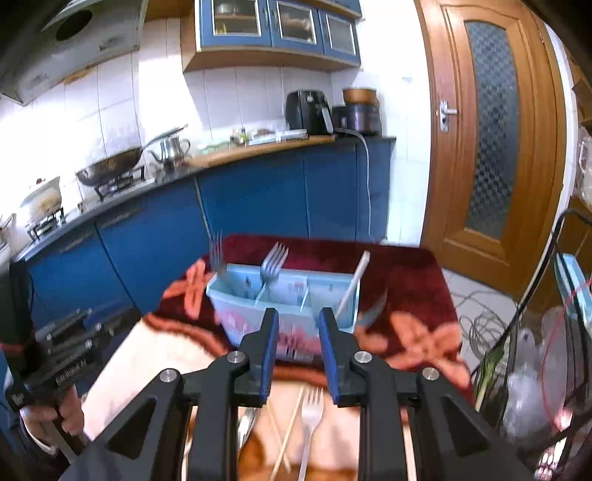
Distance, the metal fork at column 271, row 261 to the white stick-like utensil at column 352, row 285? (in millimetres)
109 millimetres
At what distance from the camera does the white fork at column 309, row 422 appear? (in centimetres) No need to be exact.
22 centimetres
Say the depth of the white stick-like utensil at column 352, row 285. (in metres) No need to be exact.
0.27 metres
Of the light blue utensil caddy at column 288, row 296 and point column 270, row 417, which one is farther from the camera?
The light blue utensil caddy at column 288, row 296
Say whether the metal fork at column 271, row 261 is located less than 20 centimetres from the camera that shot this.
No
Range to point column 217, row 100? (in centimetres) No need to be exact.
98 centimetres
